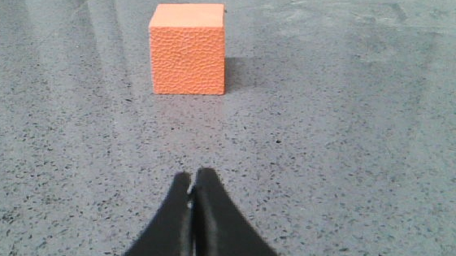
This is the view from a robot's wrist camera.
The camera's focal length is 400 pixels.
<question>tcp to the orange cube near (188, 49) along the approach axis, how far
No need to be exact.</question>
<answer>approx. 21 cm</answer>
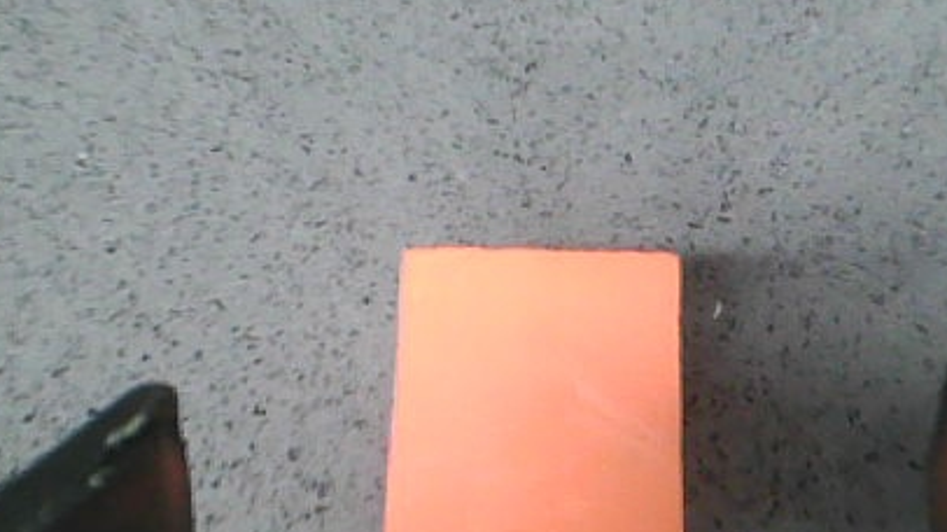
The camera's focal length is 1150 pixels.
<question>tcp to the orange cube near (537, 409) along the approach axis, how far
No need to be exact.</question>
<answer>approx. 10 cm</answer>
